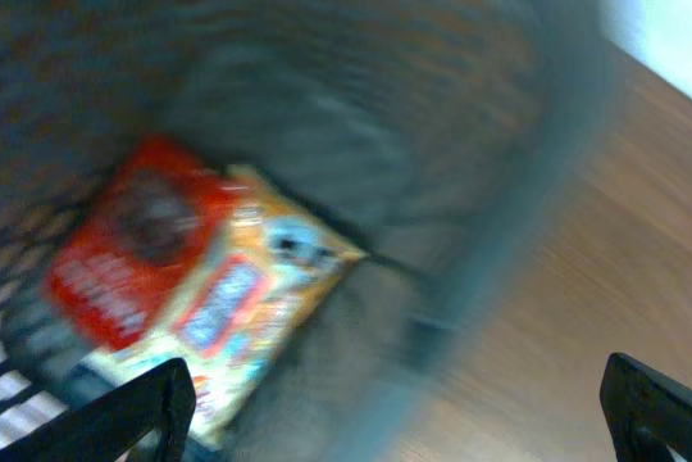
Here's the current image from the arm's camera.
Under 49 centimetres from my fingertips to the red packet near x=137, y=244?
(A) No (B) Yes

(B) Yes

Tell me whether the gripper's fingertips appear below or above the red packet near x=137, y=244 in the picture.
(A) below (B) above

(A) below

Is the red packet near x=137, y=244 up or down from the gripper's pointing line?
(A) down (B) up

(A) down

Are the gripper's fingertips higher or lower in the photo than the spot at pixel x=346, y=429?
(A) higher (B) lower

(A) higher

